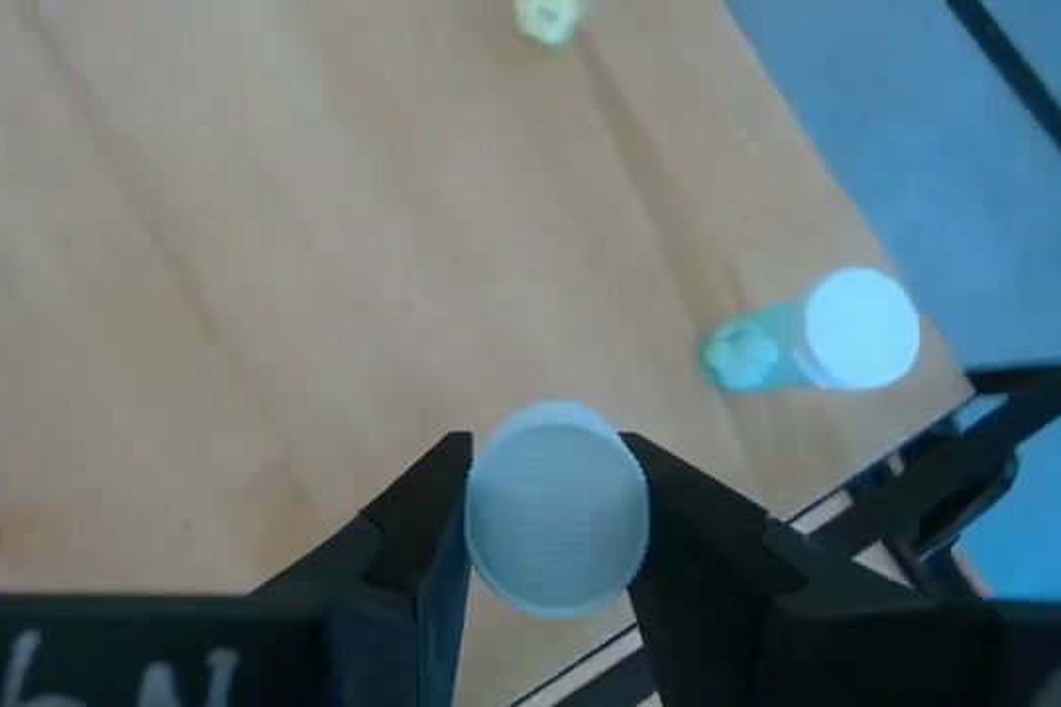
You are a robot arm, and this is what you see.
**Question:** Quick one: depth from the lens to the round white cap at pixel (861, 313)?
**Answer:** Maybe 5.4 in.

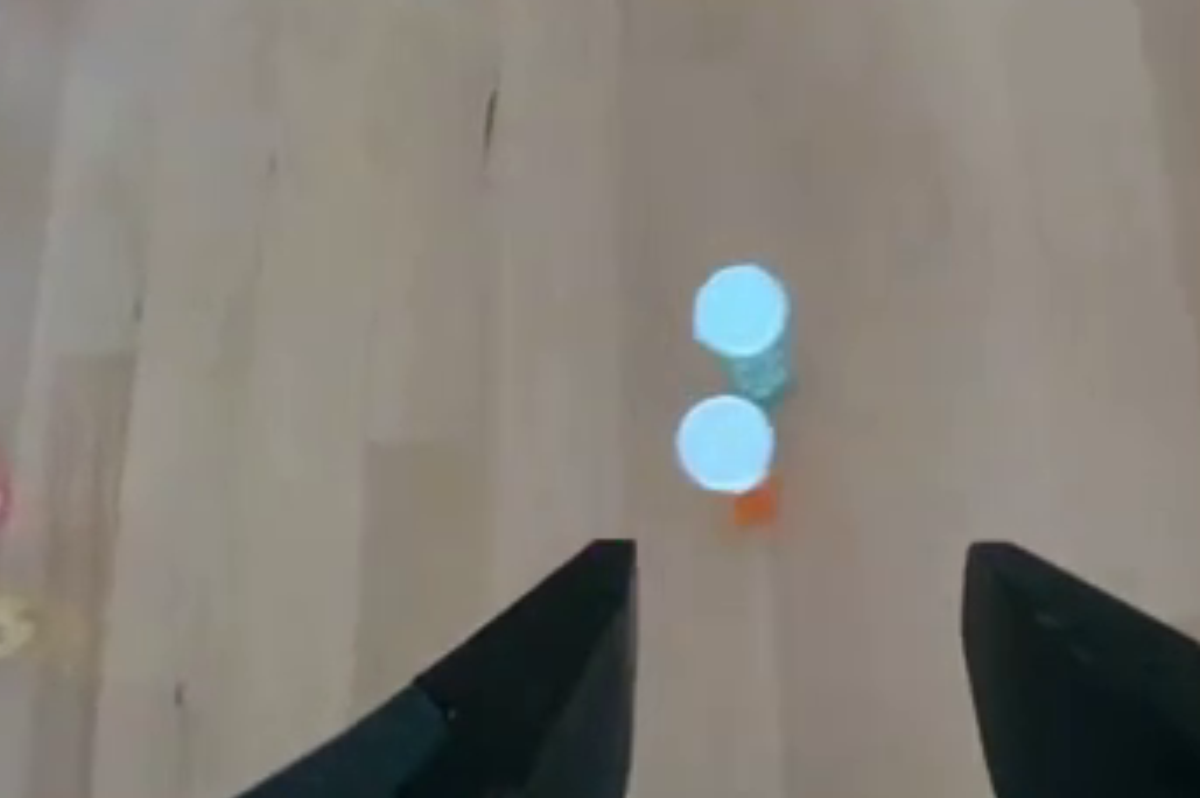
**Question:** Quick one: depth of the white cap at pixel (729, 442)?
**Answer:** Maybe 12.3 in.

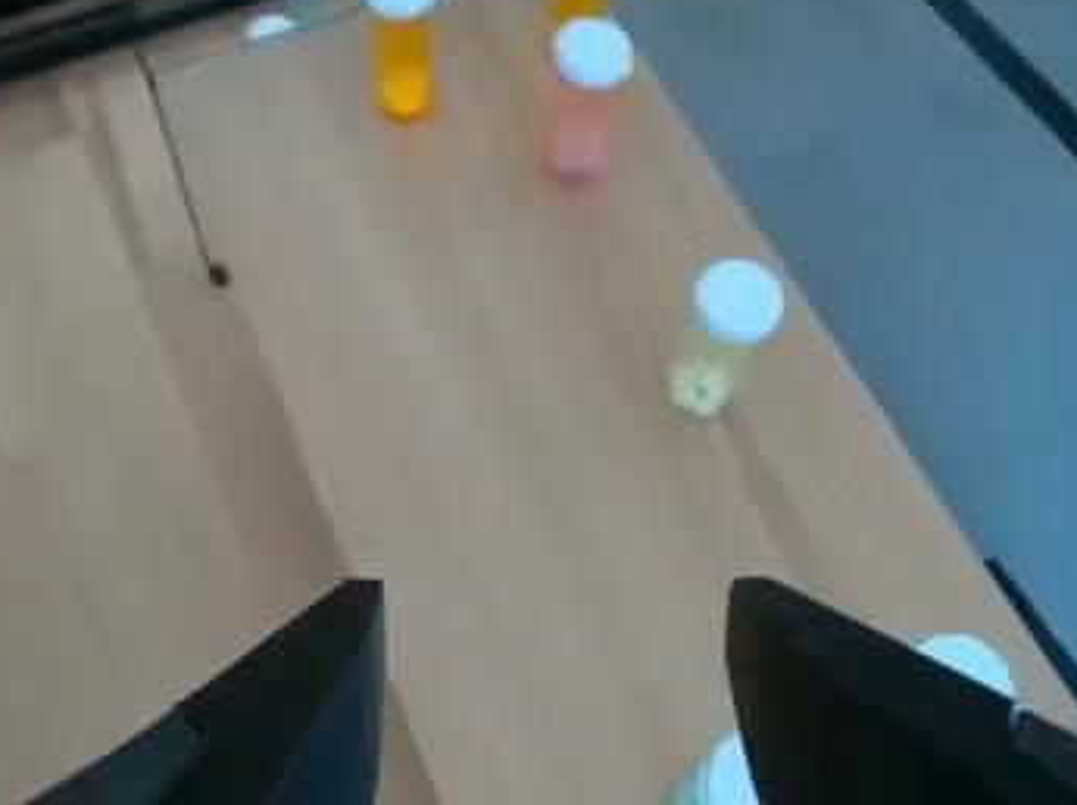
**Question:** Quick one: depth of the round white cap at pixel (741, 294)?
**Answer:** Maybe 11.8 in.

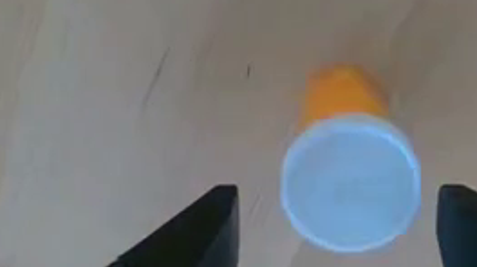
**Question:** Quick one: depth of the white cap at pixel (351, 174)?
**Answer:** Maybe 4.1 in.

